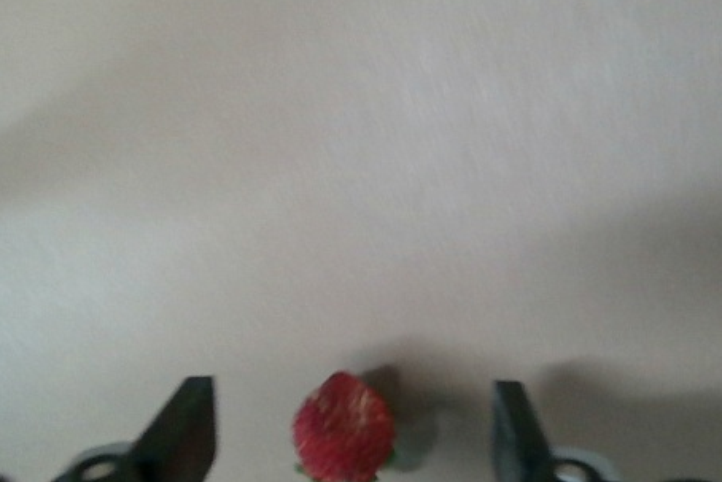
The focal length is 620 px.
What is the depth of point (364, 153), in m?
0.190
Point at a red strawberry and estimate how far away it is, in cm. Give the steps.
Position in the image: (342, 425)
Edges: (312, 480), (374, 389)
Span in the image = √((374 − 312)² + (480 − 389)²) = 110 px
Real span ≈ 3.0 cm
Distance from the camera = focal length × real span ÷ span in the image = 620 × 3.0 ÷ 110 = 16.9 cm
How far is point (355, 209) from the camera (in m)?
0.193
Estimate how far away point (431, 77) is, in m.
0.180
